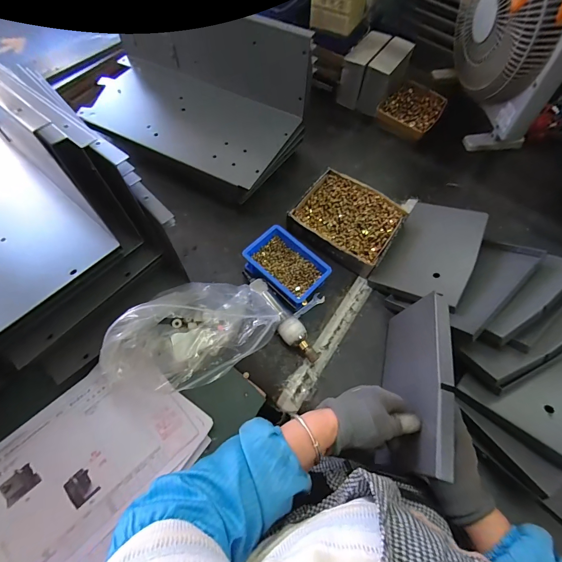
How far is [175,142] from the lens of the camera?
70.8 centimetres

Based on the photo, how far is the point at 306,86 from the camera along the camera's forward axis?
0.70 m

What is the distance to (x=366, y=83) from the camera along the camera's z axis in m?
0.87

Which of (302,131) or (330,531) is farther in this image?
(302,131)

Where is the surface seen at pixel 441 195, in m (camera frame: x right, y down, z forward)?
(0.415, -0.221, 0.824)

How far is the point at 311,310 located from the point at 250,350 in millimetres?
162

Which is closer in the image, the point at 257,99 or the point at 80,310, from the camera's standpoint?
the point at 80,310

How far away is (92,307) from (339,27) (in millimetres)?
910

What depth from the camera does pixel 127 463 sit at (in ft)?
1.58

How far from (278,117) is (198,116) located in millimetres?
189

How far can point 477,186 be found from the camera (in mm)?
853

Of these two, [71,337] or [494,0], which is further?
[494,0]

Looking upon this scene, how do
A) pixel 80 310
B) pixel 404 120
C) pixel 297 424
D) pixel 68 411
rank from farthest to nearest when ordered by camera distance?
pixel 404 120 > pixel 68 411 > pixel 80 310 > pixel 297 424

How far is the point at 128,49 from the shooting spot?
2.798 feet

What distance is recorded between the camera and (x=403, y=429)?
405 millimetres

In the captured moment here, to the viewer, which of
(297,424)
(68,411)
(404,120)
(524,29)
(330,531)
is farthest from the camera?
(404,120)

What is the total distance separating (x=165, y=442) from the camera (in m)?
0.50

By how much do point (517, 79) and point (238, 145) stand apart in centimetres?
71.6

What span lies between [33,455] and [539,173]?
4.569 feet

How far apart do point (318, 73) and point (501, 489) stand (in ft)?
3.42

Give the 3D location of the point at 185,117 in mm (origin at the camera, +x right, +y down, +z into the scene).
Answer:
(-223, -384, 749)

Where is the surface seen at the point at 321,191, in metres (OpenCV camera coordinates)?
(0.092, -0.200, 0.713)

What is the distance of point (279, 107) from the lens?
774 mm
